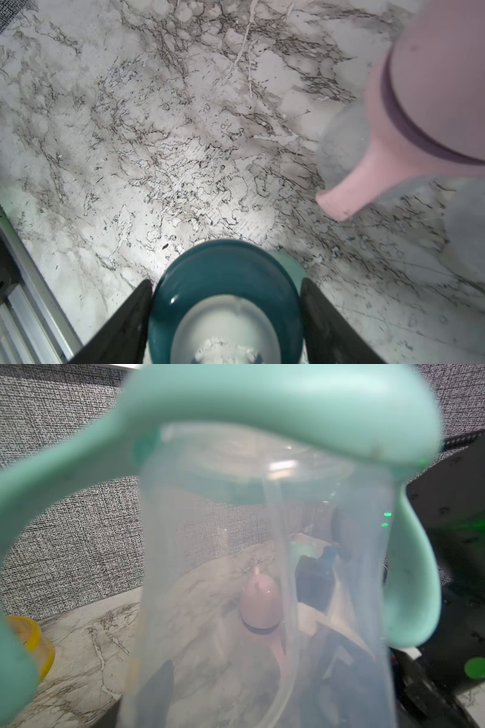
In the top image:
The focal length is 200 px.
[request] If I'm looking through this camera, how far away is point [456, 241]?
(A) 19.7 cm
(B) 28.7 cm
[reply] A
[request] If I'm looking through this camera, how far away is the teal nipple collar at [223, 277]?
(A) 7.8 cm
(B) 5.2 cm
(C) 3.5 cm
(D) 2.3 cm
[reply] A
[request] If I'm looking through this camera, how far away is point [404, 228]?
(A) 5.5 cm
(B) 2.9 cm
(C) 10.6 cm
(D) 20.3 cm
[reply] D
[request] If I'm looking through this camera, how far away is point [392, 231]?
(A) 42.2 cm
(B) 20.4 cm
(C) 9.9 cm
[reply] B
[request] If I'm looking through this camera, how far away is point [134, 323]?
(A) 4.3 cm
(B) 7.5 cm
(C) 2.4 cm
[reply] B
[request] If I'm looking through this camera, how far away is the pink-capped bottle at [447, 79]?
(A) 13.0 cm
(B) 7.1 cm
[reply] B
